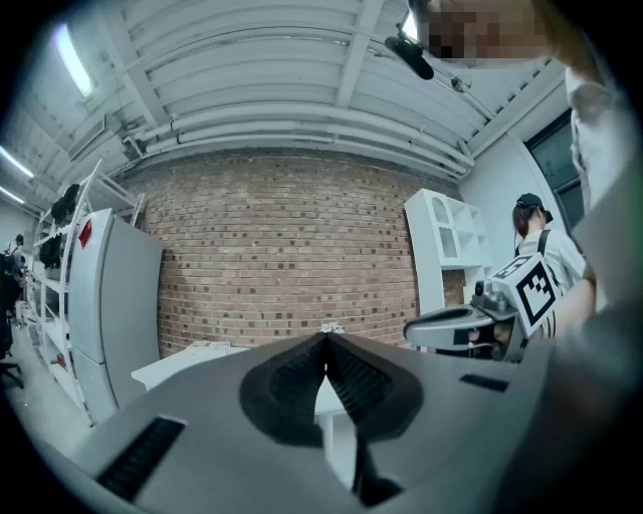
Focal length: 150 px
Q1. What distance is there between pixel 446,173 and the brick wall at 291,251?
A1. Pixel 446,173 and the brick wall at 291,251 are 236.2 centimeters apart.

Q2. What distance is there between pixel 405,138 and pixel 448,170?
A2. Pixel 405,138 and pixel 448,170 are 83.5 centimeters apart.

Q3. What distance is there between pixel 340,305 and pixel 273,131?
A3. Pixel 340,305 and pixel 273,131 are 164.0 centimeters apart.

Q4. What distance is there between pixel 195,212 and pixel 258,201?
A4. Pixel 195,212 and pixel 258,201 are 57.9 centimeters apart.

Q5. Depth to pixel 258,201, please.
A5. Pixel 258,201 sits 116.0 centimeters from the camera.

Q6. Tell me if pixel 405,138 is beyond 200 centimeters from the camera.
A6. No.

Q7. Compared with the brick wall at 291,251, is pixel 446,173 farther from the camera?
A7. Yes.

